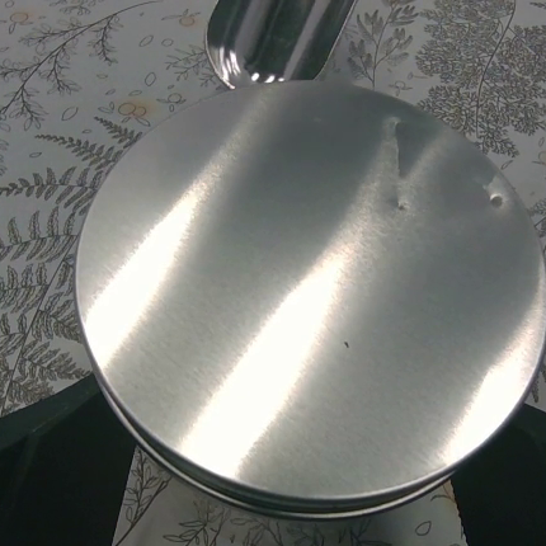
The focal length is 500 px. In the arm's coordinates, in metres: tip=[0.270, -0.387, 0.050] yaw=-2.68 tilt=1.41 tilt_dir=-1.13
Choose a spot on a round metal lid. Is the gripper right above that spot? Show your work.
Round metal lid: pixel (314, 292)
Spot straight below the gripper: (286, 369)
Offset right in the image ≈ -0.003 m
Offset up in the image ≈ -0.015 m, ignoring height (the point only appears above the landing spot because of the viewpoint)
Image right, in the arm's axes = (cos(yaw), sin(yaw)) = (cos(-2.68), sin(-2.68)) = (-0.895, -0.445)
Image up, in the arm's axes = (-sin(yaw), cos(yaw)) = (0.445, -0.895)
Move = offset right × image right + offset up × image up = -0.003 × (-0.895, -0.445) + (-0.015) × (0.445, -0.895) = (-0.004, 0.015) m
Goal = tip + move = (0.270, -0.387) + (-0.004, 0.015) = (0.266, -0.372) m
Distance to move = √((-0.004)² + 0.015²) = 0.016 m
Lined up (within 0.02 m)? 0.016 < 0.02, so yes
